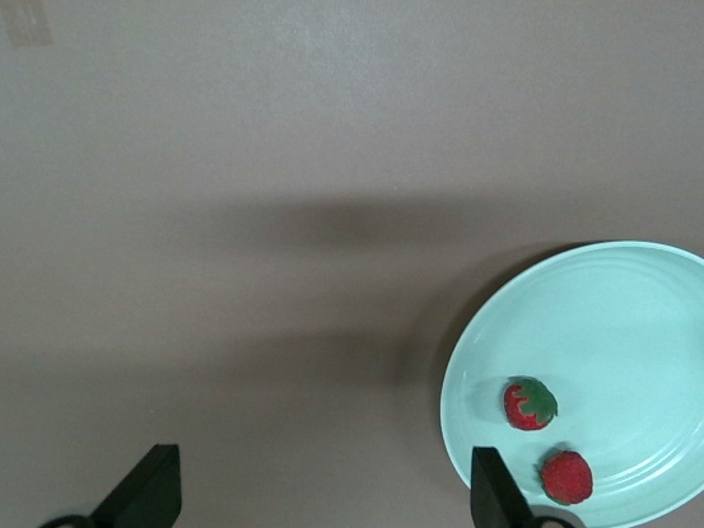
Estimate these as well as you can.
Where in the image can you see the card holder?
no card holder in this image
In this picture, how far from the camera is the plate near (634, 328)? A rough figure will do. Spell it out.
three hundred four millimetres
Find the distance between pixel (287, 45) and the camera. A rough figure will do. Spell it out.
two hundred sixty-five millimetres
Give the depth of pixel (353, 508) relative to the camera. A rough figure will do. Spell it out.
three hundred forty millimetres
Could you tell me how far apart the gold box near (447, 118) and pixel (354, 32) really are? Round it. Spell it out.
can't see any gold box
